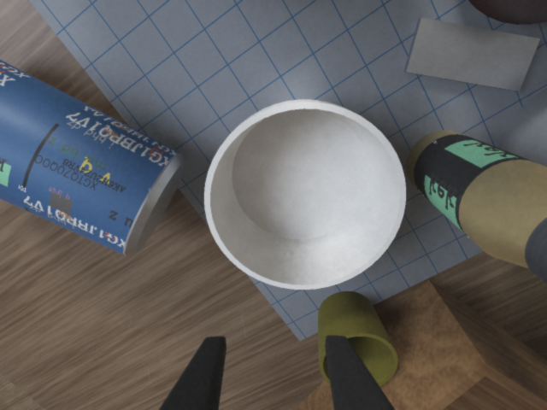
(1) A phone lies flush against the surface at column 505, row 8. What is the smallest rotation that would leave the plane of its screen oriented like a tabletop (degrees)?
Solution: 90
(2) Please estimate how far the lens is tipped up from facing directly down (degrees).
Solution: 22
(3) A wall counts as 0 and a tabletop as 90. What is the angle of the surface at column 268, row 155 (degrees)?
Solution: 90
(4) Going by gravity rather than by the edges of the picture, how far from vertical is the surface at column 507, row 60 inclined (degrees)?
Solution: 90
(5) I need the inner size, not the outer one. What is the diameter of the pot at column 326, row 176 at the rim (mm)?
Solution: 99
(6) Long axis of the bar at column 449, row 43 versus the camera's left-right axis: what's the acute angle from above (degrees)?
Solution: 9
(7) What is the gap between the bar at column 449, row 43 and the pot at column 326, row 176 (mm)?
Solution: 39
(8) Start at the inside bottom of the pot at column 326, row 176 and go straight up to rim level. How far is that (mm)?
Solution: 47
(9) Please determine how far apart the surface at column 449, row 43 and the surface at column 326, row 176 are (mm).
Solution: 101
